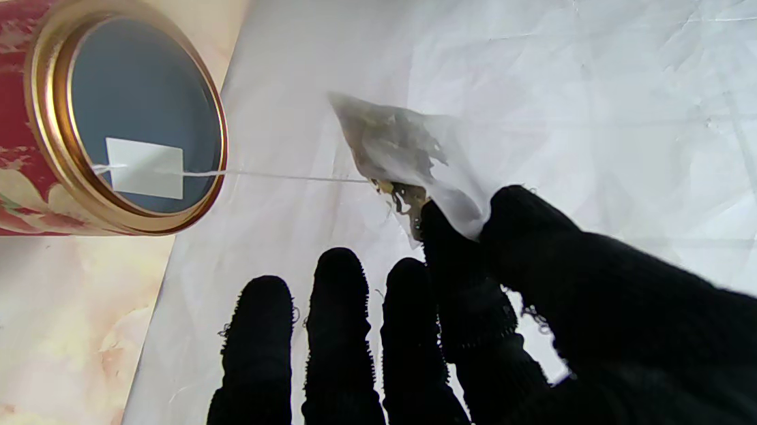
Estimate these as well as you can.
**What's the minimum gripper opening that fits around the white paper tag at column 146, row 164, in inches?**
0.9 inches wide.

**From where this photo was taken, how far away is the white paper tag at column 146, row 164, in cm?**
Roughly 16.1 centimetres from the viewpoint.

